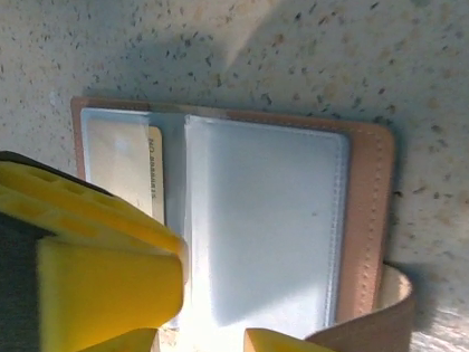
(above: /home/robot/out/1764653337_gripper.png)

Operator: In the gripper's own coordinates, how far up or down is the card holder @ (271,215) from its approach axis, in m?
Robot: Go 0.001 m up.
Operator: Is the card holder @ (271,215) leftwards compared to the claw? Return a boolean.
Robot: false
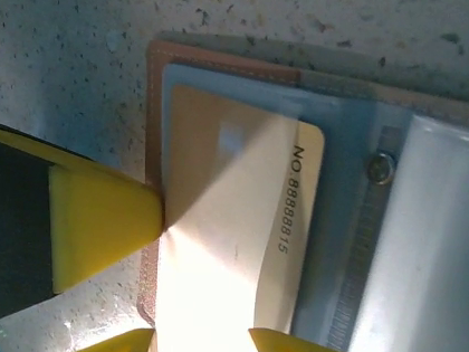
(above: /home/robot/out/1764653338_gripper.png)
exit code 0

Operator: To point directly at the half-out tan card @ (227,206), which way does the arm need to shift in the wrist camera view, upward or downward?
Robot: Needs to go up.
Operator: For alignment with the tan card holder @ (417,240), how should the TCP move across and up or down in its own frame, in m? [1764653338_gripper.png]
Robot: 0.042 m right and 0.025 m up to line up with the tan card holder @ (417,240).
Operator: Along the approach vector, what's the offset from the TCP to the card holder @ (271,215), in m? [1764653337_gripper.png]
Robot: I'd say 0.056 m.
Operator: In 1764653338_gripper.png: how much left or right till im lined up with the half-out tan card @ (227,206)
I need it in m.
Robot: Looks like 0.008 m right.
